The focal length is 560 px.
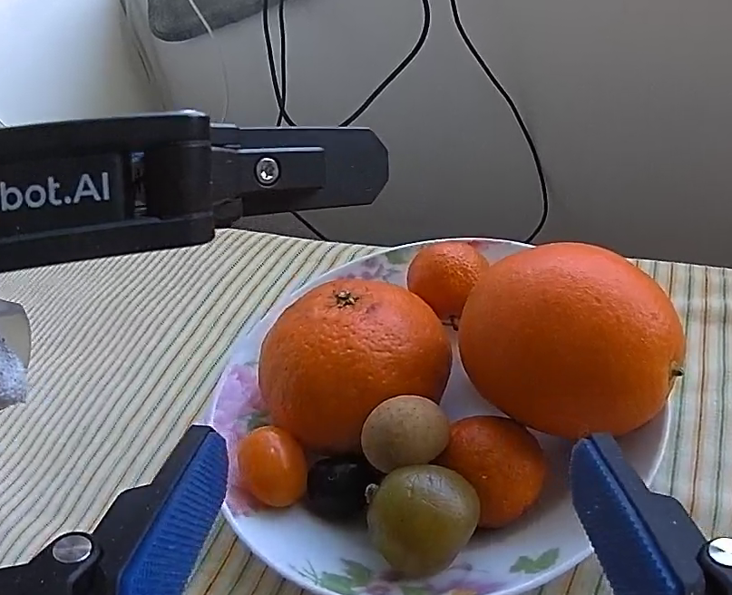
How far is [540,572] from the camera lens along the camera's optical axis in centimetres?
13.9

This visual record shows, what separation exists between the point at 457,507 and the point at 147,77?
604 mm

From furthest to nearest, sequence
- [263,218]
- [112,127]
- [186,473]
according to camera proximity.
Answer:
[263,218], [186,473], [112,127]

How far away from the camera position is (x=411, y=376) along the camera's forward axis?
192mm

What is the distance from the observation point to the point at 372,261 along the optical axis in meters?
0.274

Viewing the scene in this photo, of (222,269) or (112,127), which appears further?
(222,269)

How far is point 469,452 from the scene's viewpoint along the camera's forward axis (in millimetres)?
169

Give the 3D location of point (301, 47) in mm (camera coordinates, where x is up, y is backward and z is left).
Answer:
(227, -471, 60)

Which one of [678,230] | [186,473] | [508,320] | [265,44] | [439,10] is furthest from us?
[265,44]

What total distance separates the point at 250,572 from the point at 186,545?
0.401ft

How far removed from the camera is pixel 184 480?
93mm

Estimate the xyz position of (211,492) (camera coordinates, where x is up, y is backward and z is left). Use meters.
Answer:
(-0.038, -0.103, 0.031)

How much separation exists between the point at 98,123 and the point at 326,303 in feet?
0.476

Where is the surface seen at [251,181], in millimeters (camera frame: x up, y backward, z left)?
(22, -105, 22)

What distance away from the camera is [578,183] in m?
0.452

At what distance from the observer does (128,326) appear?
33.7cm

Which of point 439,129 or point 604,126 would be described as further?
point 439,129

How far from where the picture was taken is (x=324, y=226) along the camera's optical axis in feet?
1.955

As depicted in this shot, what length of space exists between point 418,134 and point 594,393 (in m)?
0.377

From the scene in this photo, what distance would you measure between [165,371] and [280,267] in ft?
0.318

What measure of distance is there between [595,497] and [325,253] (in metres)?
0.269

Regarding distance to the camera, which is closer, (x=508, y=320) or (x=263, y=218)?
(x=508, y=320)

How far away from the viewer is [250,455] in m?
0.186
